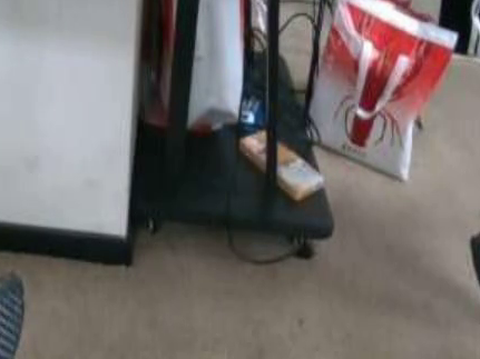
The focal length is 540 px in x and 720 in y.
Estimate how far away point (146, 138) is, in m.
1.172
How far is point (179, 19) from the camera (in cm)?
93.4
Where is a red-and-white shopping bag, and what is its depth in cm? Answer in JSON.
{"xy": [385, 58], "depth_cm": 127.2}
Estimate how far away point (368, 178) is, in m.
1.370
